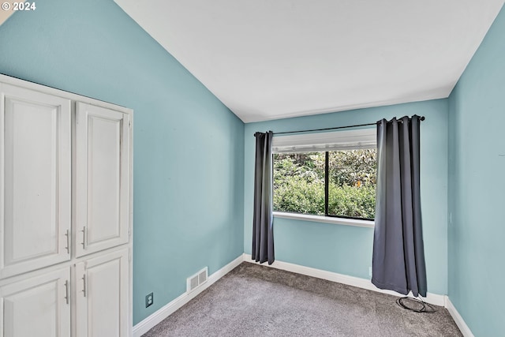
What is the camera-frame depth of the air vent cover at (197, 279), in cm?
251.4
